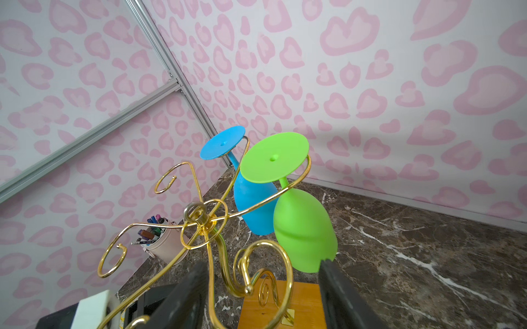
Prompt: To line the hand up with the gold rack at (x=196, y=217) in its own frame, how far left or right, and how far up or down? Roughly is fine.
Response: left by 7 centimeters, down by 4 centimeters

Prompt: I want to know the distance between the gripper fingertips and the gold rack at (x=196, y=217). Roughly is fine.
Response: approximately 12 centimeters

